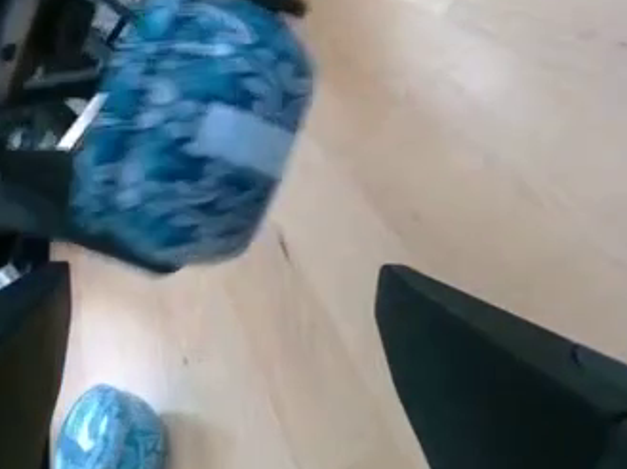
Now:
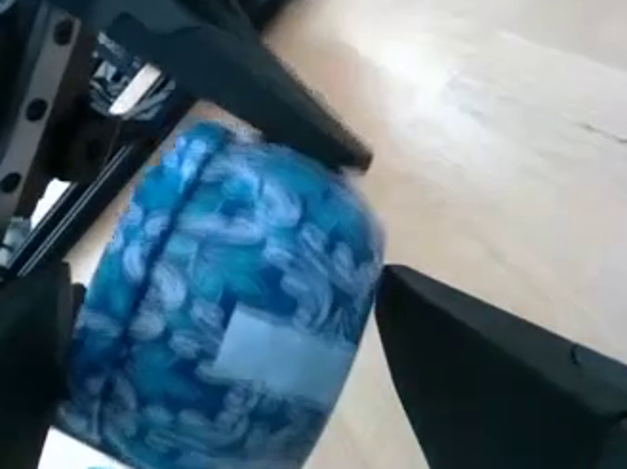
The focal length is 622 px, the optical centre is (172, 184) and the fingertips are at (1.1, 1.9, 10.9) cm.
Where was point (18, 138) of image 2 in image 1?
[15, 11]
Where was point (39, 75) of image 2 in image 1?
out of view
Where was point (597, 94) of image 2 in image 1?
[598, 1]
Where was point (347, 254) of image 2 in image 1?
[291, 69]
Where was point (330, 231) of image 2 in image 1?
[279, 53]
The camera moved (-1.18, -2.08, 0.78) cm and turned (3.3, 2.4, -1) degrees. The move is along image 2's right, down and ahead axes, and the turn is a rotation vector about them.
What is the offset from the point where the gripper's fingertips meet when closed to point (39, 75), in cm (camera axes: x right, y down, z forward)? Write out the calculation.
In image 1: out of view, so can't triangulate
Estimated depth: about 15.1 cm
Right of the camera = (x - centre x) * depth / focal length = (39 - 172) * 15.1 / 622 = -3.2 cm
Down from the camera = (y - centre y) * depth / focal length = (75 - 184) * 15.1 / 622 = -2.6 cm
Offset = (right, down, depth) - fingertips = (-3.2, -2.6, 15.1) - (1.1, 1.9, 10.9) = (-4.3, -4.5, 4.2) cm
Would closing now pinch that exact spot? no
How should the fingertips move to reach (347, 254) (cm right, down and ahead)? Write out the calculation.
In image 1: (291, 69)
Lens distortion: small
Without the rotation = (291, 69) rotated by (-3.3, -2.4, 1) degrees = (265, 108)
Shift in y = 108 - 254 = -146 px
Pixels from centre = 108 - 184 = -76 px
Depth = (focal length * move down - pixels from centre * move ahead) / shift = (622 * (-2.08) - (-76) * 0.78) / (-146) = (-1293.76 - (-59.28)) / (-146) = -1234.48 / (-146) = 8.5 cm
Right of the camera = (x - centre x) * depth / focal length = (347 - 172) * 8.5 / 622 = 2.4 cm
Down from the camera = (y - centre y) * depth / focal length = (254 - 184) * 8.5 / 622 = 1.0 cm
Offset = (right, down, depth) - fingertips = (2.4, 1.0, 8.5) - (1.1, 1.9, 10.9) = (1.3, -0.9, -2.4) cm
Would closing now pinch that exact spot? maybe
